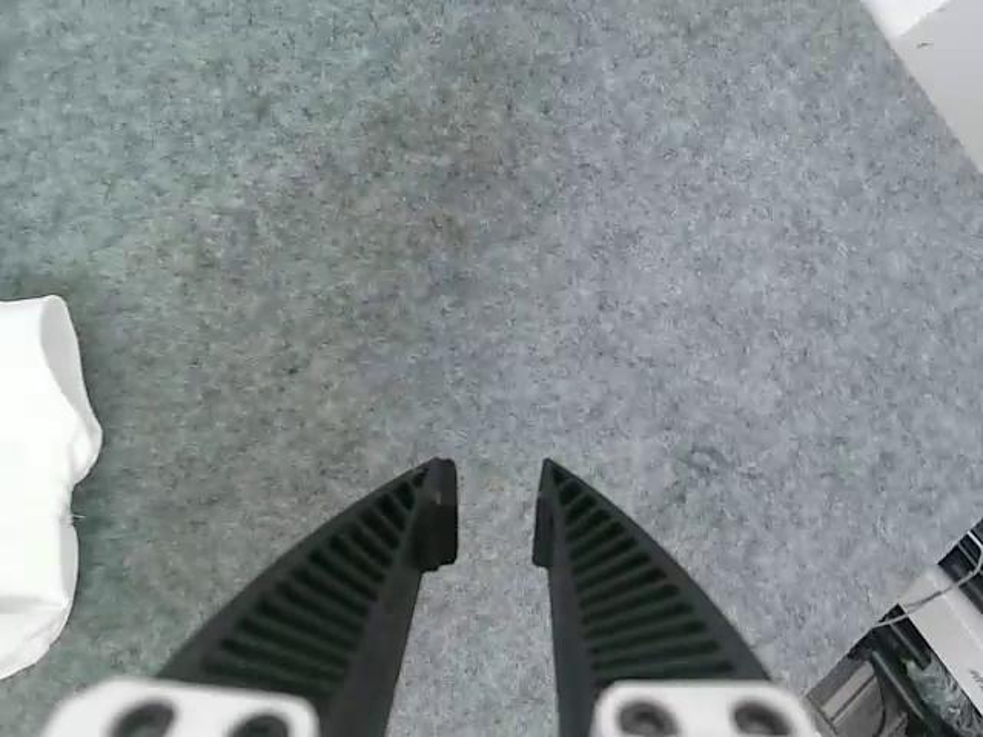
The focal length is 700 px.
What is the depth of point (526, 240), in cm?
27.2
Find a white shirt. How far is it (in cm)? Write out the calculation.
Pixel: (34, 478)
Edge pixels: (51, 295), (51, 644)
Span in the image = 644 - 295 = 349 px
Actual span ~ 11.6 cm
Depth = focal length * actual span / span in the image = 700 * 11.6 / 349 = 23.3 cm
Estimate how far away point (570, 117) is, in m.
0.278
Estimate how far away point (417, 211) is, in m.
0.266
